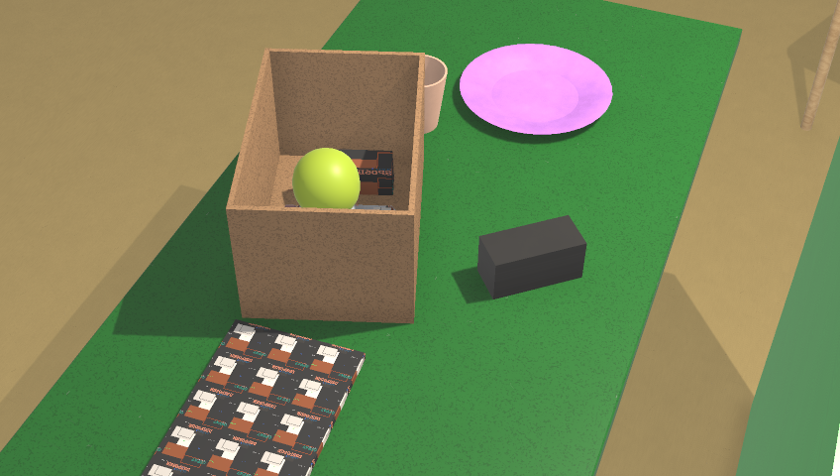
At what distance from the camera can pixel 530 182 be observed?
1509 mm

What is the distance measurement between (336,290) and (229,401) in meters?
0.172

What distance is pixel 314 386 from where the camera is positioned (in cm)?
124.7

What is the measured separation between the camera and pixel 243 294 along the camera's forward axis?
1305 millimetres

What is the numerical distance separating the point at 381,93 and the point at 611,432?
1.079 metres

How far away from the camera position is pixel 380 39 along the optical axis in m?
1.750

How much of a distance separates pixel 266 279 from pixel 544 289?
13.03 inches

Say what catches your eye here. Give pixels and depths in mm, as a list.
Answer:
- plate (536, 88): 1653 mm

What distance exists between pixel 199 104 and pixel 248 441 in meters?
1.979

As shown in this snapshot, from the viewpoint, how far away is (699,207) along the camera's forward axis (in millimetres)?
2759

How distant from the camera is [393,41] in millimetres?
1747

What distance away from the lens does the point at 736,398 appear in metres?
2.339

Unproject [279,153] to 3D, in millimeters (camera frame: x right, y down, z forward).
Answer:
(-188, -114, 1541)

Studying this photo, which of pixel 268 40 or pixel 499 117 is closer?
pixel 499 117

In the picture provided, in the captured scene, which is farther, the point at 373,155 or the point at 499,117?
the point at 499,117

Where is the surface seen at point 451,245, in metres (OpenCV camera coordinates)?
(0.039, 0.009, 1.422)

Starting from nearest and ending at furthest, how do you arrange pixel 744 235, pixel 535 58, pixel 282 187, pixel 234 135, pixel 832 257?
pixel 832 257 → pixel 282 187 → pixel 535 58 → pixel 744 235 → pixel 234 135

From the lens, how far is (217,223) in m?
1.449
